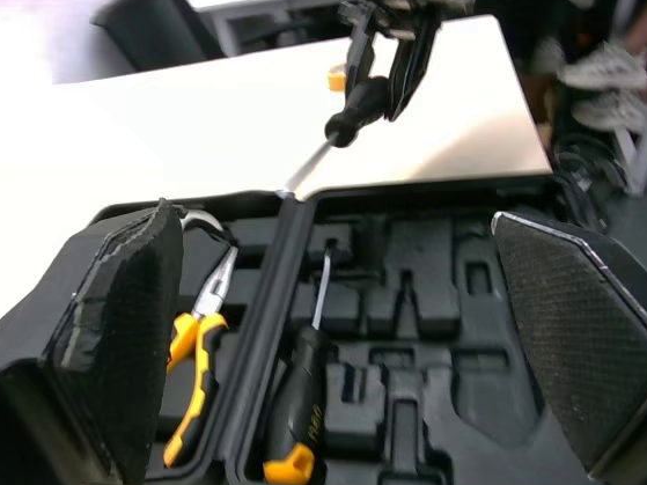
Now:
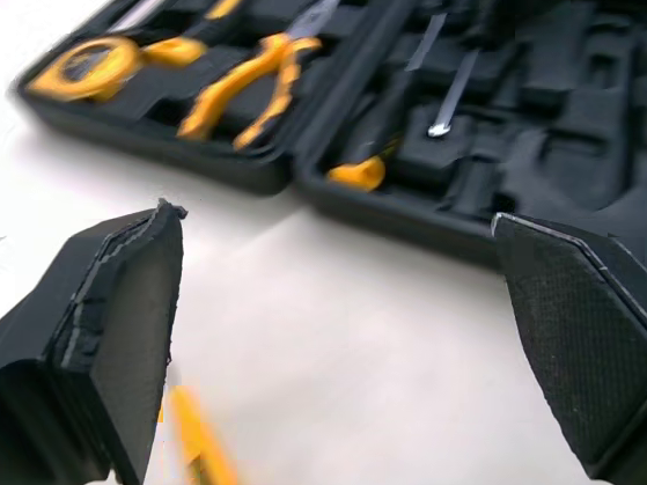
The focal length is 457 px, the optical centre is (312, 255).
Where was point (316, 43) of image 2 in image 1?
[221, 320]
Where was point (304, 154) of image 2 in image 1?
[231, 456]
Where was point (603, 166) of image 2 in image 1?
[512, 380]
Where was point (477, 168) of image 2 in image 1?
[403, 413]
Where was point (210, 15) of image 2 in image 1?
hidden
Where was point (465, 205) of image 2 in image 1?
[403, 461]
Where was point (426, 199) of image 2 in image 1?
[364, 464]
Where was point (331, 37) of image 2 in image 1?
[235, 307]
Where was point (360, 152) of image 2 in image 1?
[286, 438]
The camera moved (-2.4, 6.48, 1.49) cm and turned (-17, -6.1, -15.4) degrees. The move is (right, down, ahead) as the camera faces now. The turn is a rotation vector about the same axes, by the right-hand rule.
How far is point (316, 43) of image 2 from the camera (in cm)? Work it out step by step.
Match in image 1: (221, 320)
Lens distortion: small
Without the rotation = (221, 320) rotated by (17, 6.1, 15.4) degrees = (274, 165)
Shift in y = 165 − 43 = 122 px
Pixels from centre = 165 − 255 = -90 px
Depth = (focal length × move down − pixels from centre × move ahead) / shift = (457 × 6.48 − (-90) × 1.49) / 122 = (2961.36 − (-134.1)) / 122 = 3095.46 / 122 = 25.4 cm
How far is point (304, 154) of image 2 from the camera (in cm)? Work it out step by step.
Match in image 1: (231, 456)
Lens distortion: small
Without the rotation = (231, 456) rotated by (17, 6.1, 15.4) degrees = (256, 289)
Shift in y = 289 − 154 = 135 px
Pixels from centre = 289 − 255 = 34 px
Depth = (focal length × move down − pixels from centre × move ahead) / shift = (457 × 6.48 − 34 × 1.49) / 135 = (2961.36 − 50.66) / 135 = 2910.7 / 135 = 21.6 cm
